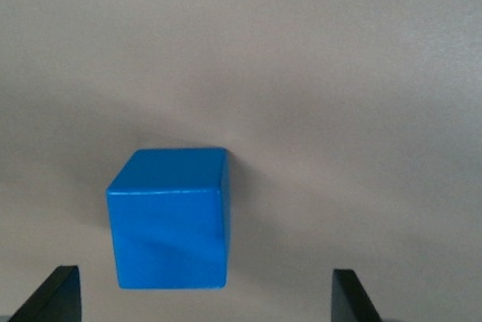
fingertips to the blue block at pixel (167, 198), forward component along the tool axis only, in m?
about 0.020 m

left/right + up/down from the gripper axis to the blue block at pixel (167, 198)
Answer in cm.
1.9 cm to the left, then 2.6 cm up

